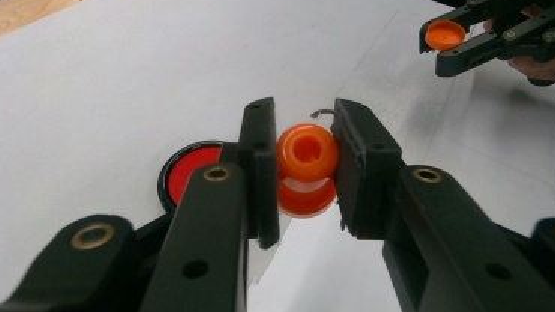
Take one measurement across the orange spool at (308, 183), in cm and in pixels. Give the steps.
Actual span ≈ 3.0 cm
Edge pixels: (308, 125), (308, 216)
Span in pixels = 216 − 125 = 91 px
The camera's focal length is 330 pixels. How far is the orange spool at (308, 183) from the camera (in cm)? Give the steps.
Distance from the camera = focal length × actual span / span in pixels = 330 × 3.0 / 91 = 10.9 cm
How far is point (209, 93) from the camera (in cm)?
28.6
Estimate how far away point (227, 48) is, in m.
0.326
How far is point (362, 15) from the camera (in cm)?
39.4
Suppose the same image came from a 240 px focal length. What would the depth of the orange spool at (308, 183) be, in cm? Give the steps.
Distance from the camera = focal length × actual span / span in pixels = 240 × 3.0 / 91 = 7.9 cm
